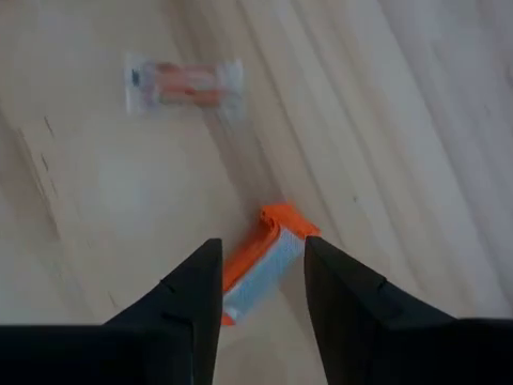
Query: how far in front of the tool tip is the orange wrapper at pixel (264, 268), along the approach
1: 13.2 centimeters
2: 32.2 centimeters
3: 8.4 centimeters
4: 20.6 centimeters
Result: 3
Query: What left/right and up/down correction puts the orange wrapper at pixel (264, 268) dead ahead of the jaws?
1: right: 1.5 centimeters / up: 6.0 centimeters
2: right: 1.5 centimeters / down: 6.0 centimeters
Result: 2
